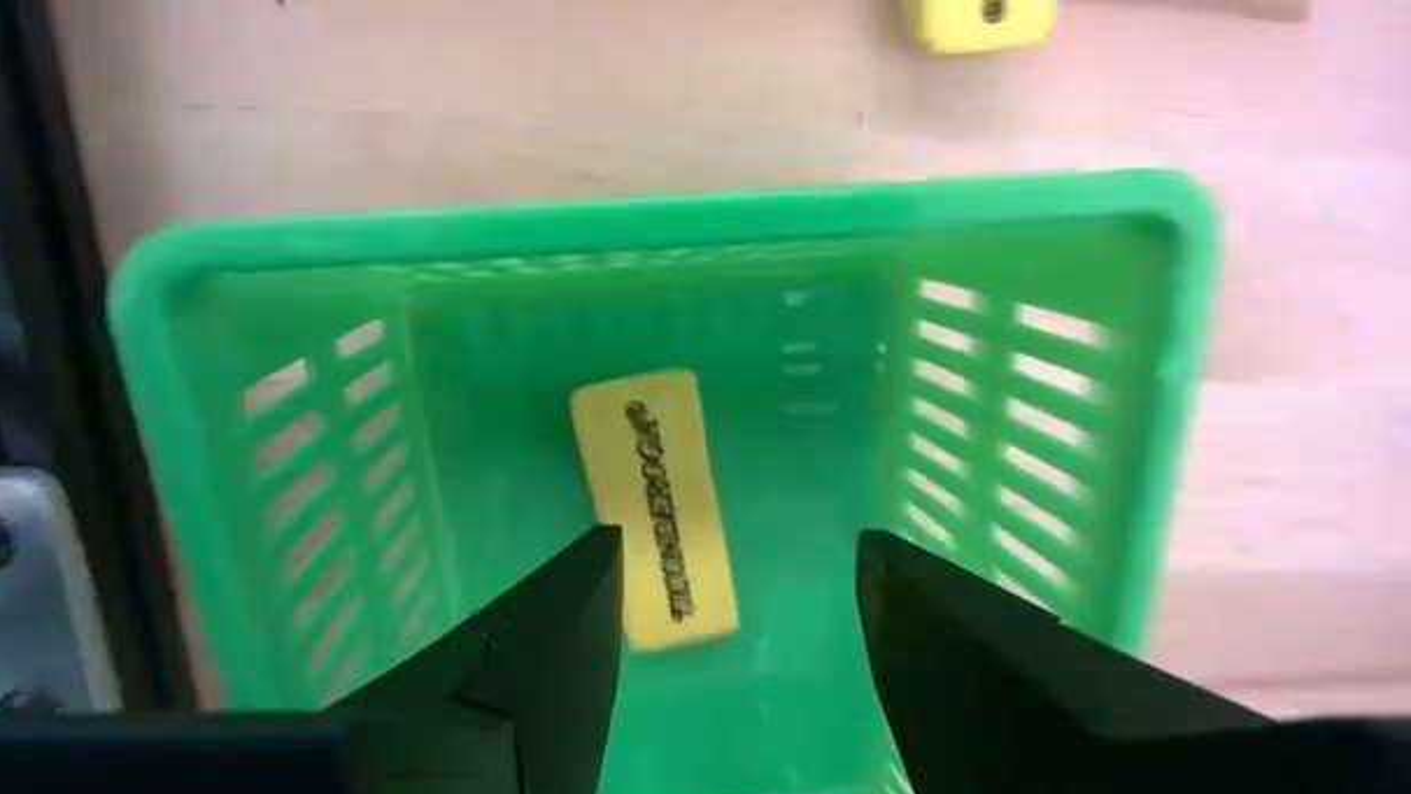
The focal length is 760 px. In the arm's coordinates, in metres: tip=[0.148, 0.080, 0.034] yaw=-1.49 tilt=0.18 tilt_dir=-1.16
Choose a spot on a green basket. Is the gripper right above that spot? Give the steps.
Green basket: at (1016, 466)
Going straight down, the gripper lands at: (702, 487)
Gap right in the picture: about 0.042 m
Gap up in the picture: about 0.011 m
Picture right, in the arm's axes = (cos(yaw), sin(yaw)) = (cos(-1.49), sin(-1.49)) = (0.081, -0.997)
Picture up, in the arm's axes = (-sin(yaw), cos(yaw)) = (0.997, 0.081)
Move = gap right * picture right + gap up * picture up = 0.042 * (0.081, -0.997) + 0.011 * (0.997, 0.081) = (0.014, -0.041) m
New position = tip + move = (0.148, 0.080) + (0.014, -0.041) = (0.162, 0.039) m
Length of the move = sqrt(0.014^2 + (-0.041)^2) = 0.043 m
Lined up (within 0.02 m)? 0.043 >= 0.02, so no
